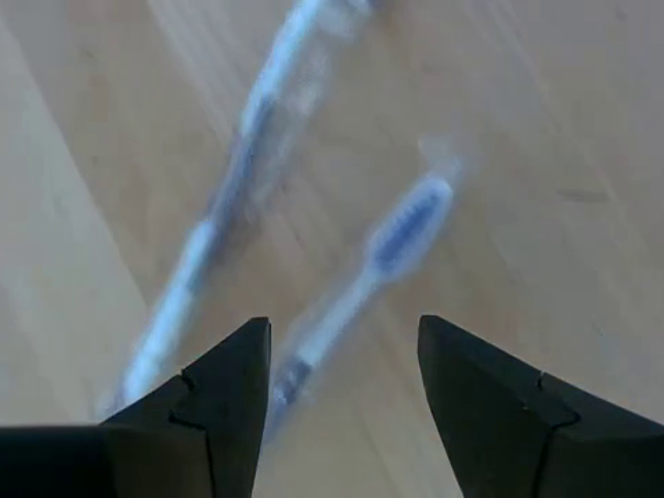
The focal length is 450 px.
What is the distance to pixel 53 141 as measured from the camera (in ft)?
0.474

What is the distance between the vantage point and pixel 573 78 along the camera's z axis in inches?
5.02

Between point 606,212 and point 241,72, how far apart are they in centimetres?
11.3

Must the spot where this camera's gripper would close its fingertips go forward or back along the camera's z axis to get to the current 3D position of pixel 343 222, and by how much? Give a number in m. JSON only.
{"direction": "forward", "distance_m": 0.026}

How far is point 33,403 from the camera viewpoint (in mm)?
149

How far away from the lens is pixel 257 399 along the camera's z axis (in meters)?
0.089

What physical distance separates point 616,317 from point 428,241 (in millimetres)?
55

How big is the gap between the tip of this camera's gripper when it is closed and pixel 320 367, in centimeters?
3.3

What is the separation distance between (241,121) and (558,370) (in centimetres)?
11.8

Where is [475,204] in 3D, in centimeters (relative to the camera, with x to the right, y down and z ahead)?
(4.1, -1.3, 13.1)

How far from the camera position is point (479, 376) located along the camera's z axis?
0.077 meters

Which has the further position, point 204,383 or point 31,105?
point 31,105

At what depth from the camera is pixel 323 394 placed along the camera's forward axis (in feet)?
0.453

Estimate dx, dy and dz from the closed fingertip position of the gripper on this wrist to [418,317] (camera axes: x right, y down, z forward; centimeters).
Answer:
(2.3, 0.0, 2.5)

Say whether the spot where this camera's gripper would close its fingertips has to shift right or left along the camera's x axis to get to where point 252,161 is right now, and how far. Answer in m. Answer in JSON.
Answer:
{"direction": "left", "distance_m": 0.027}

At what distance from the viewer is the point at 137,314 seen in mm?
144

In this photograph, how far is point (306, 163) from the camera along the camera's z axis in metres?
0.136

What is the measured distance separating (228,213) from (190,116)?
3.3 centimetres

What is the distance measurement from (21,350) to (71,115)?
0.084m

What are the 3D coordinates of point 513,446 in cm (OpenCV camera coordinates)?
(2.7, 2.9, 6.8)

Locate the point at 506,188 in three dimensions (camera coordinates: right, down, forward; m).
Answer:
(0.049, -0.017, 0.130)

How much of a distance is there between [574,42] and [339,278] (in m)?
0.092

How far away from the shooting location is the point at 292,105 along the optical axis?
13.6 cm

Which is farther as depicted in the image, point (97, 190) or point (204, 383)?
point (97, 190)
